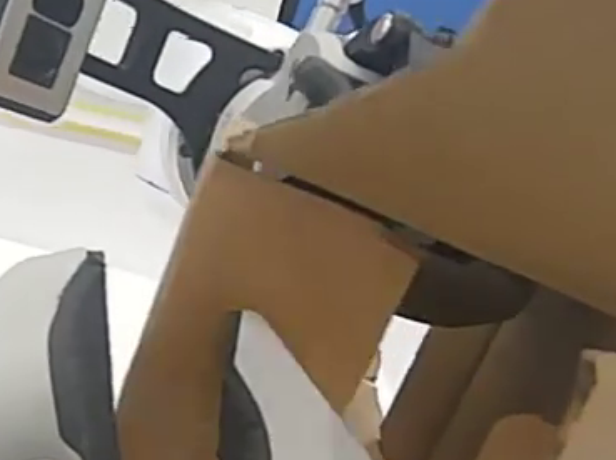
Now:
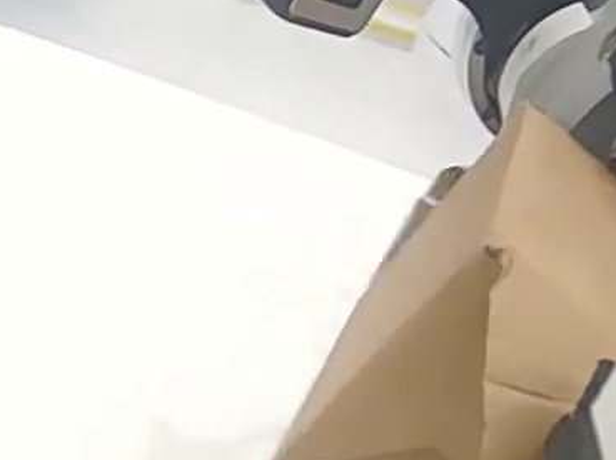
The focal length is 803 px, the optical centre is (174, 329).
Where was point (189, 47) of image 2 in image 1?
out of view
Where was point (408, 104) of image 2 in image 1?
hidden
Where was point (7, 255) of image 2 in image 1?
out of view
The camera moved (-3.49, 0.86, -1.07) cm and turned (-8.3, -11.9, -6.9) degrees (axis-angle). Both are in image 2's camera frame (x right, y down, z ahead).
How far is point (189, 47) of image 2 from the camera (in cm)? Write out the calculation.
Same point in image 1: out of view, so can't triangulate
Depth ≈ 242.5 cm
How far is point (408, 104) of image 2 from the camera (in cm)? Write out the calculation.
Same point in image 1: hidden, so can't triangulate
Depth ≈ 245.2 cm
